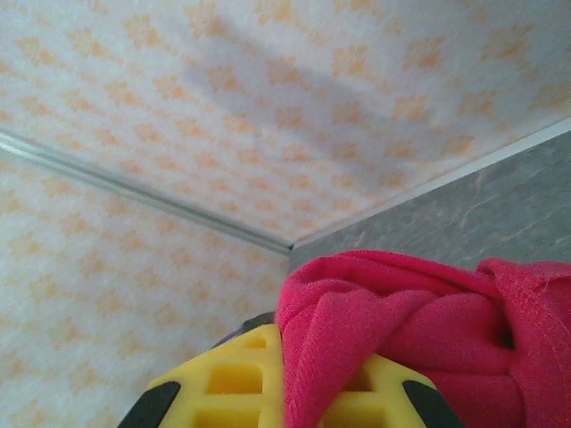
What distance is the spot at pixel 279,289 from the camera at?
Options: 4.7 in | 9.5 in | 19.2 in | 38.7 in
38.7 in
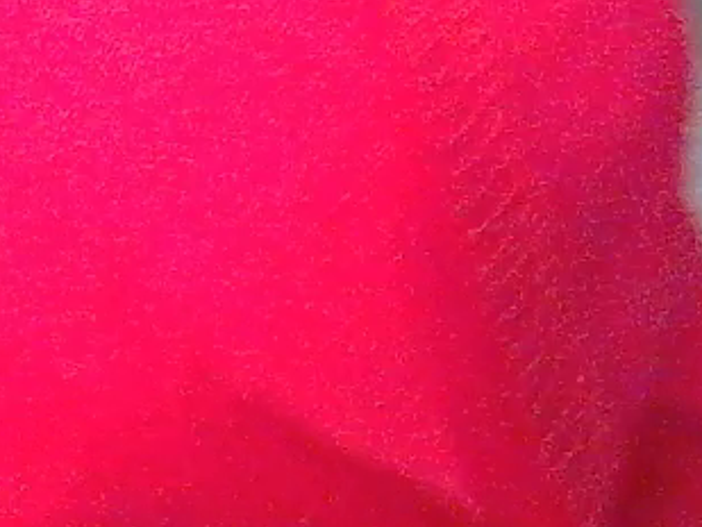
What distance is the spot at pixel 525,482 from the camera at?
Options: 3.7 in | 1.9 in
3.7 in
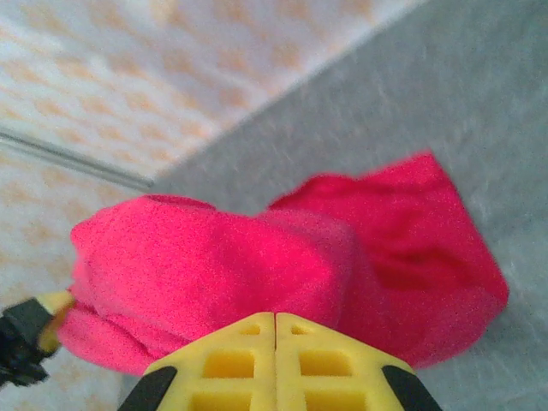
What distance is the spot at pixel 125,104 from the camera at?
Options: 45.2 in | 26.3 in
26.3 in
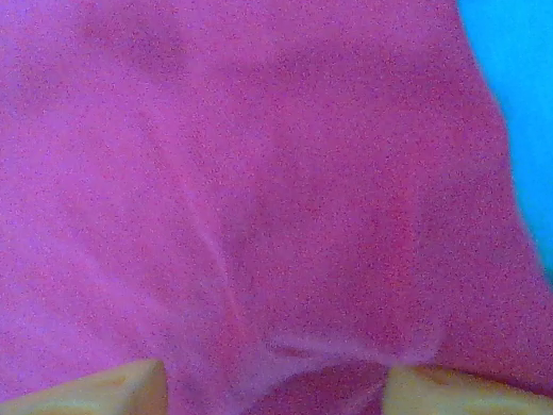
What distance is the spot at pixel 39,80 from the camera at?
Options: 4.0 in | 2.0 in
4.0 in
